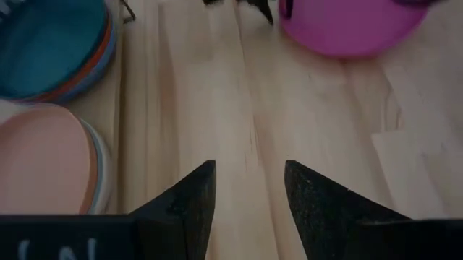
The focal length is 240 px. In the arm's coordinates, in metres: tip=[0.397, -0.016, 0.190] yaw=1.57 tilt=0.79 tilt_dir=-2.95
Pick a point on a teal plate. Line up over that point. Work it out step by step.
Teal plate: pixel (52, 31)
Spot straight below the gripper: (273, 212)
Error right in the image ≈ -0.290 m
Error up in the image ≈ 0.243 m
Image right, in the arm's axes = (cos(yaw), sin(yaw)) = (cos(1.57), sin(1.57)) = (0.001, 1.000)
Image up, in the arm's axes = (-sin(yaw), cos(yaw)) = (-1.000, 0.001)
Move = error right × image right + error up × image up = -0.290 × (0.001, 1.000) + 0.243 × (-1.000, 0.001) = (-0.243, -0.290) m
New position = tip + move = (0.397, -0.016) + (-0.243, -0.290) = (0.154, -0.306) m
Length of the move = √((-0.243)² + (-0.290)²) = 0.378 m
Lined up before moving (within 0.02 m)? 0.378 ≥ 0.02, so no
